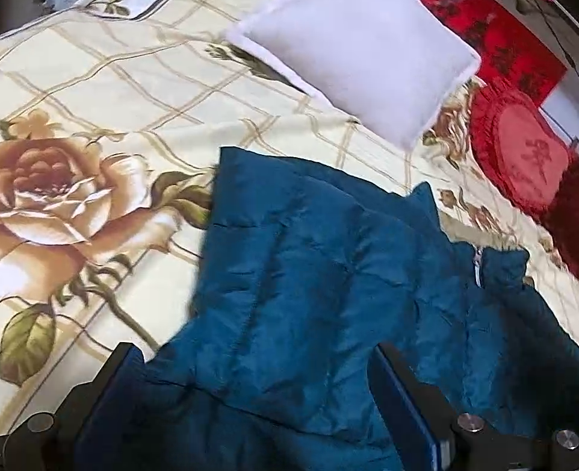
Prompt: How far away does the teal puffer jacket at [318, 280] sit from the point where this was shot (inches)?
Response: roughly 9.2 in

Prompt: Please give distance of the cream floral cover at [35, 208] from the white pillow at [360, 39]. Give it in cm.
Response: roughly 57.3 cm

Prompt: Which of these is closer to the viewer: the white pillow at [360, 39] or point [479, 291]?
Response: point [479, 291]

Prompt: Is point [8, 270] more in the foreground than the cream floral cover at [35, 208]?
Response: yes

